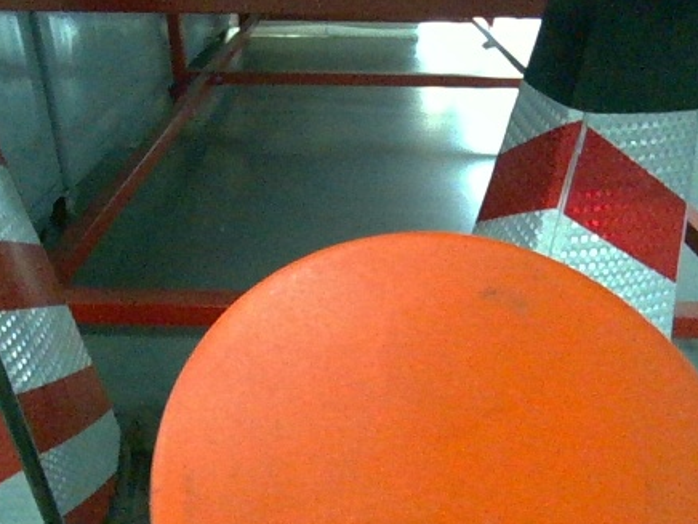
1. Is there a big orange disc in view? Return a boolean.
true
